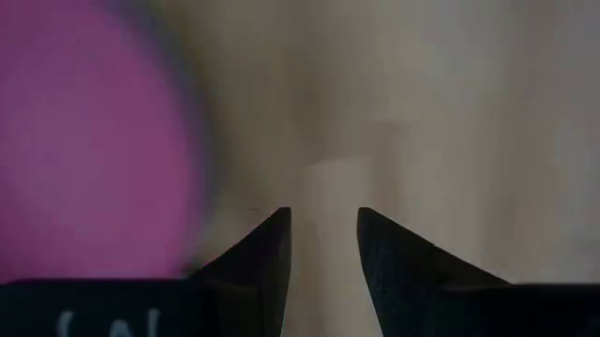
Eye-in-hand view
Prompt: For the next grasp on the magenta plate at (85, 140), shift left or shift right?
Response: left

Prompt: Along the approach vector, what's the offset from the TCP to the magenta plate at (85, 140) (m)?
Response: roughly 0.092 meters

